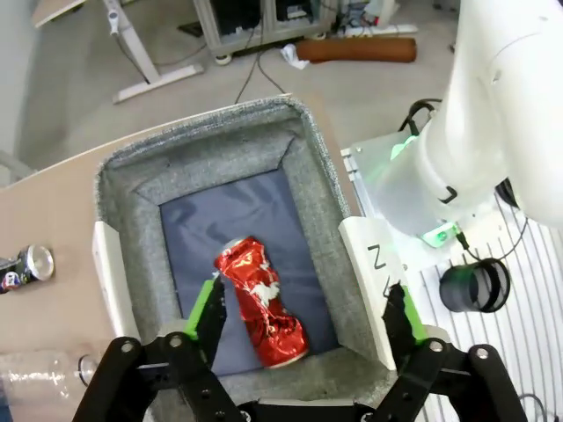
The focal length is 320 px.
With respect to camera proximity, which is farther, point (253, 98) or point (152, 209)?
point (253, 98)

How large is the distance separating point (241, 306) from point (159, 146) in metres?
0.179

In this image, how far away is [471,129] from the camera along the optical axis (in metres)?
0.264

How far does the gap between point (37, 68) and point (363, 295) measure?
245.2 cm

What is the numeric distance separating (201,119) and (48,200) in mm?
295

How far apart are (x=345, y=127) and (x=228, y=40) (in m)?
0.695

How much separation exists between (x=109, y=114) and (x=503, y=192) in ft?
5.427

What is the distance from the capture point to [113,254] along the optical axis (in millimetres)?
271

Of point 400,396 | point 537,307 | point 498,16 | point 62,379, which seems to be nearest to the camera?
point 400,396

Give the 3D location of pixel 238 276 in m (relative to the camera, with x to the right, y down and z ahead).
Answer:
(-0.041, 0.059, 0.304)

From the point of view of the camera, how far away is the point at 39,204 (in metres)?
0.385

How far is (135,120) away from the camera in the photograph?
139.4 cm

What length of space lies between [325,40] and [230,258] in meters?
1.463

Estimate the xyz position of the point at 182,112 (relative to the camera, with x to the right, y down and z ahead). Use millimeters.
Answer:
(-463, -484, 1392)

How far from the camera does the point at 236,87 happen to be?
1418 mm

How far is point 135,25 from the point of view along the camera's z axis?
1.589 metres

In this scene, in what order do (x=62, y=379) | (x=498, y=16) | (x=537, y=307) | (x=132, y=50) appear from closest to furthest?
(x=498, y=16) < (x=62, y=379) < (x=537, y=307) < (x=132, y=50)

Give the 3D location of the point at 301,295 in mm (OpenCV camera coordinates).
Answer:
(21, 87, 339)

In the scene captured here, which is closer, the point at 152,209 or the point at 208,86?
the point at 152,209

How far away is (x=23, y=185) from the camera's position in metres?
0.396

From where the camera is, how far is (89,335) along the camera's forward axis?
0.336 metres

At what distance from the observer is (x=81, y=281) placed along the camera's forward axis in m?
0.354

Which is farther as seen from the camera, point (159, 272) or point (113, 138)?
point (113, 138)
